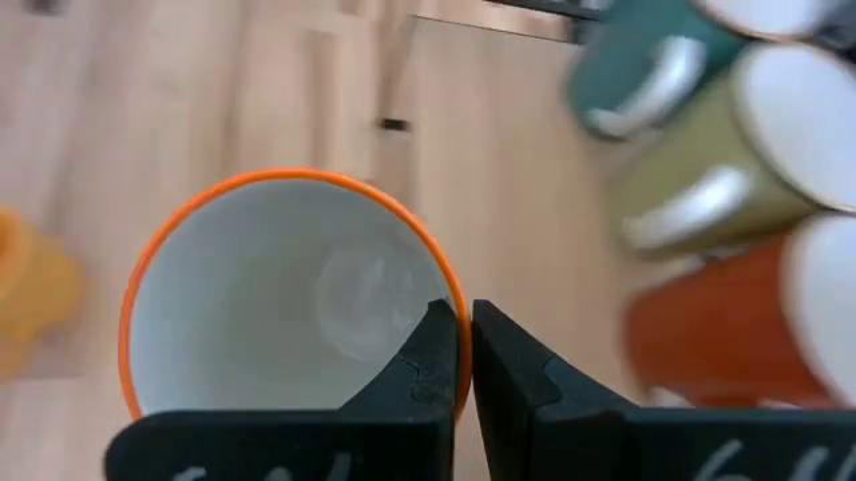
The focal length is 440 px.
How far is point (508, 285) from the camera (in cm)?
27.3
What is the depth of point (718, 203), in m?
0.205
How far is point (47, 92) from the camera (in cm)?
39.2
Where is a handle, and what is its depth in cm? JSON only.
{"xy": [678, 62], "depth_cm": 22.9}
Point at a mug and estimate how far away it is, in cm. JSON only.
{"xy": [292, 271], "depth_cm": 13.9}
